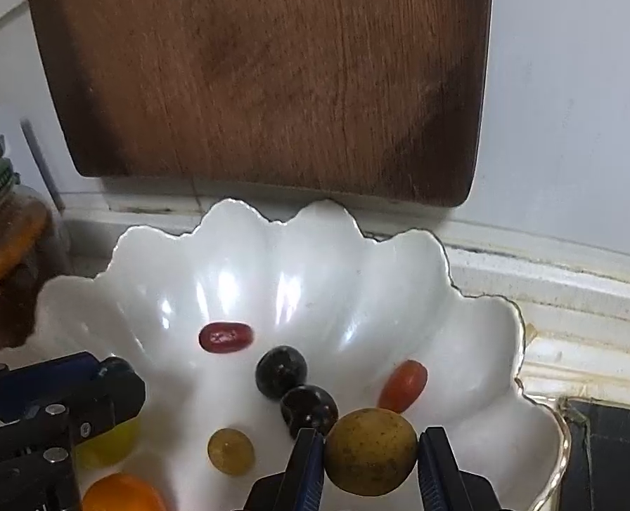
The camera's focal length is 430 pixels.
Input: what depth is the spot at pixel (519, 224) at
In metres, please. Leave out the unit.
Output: 0.22
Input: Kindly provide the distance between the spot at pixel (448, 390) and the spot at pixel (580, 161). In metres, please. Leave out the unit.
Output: 0.13
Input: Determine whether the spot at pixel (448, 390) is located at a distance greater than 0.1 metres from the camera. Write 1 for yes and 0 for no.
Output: 1
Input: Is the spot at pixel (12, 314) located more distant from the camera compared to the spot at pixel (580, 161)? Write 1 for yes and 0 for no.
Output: 1
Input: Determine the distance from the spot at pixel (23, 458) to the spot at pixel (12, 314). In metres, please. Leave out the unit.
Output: 0.17
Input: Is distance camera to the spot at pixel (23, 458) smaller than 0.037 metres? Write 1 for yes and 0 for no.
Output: 0
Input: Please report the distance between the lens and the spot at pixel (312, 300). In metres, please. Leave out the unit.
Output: 0.25
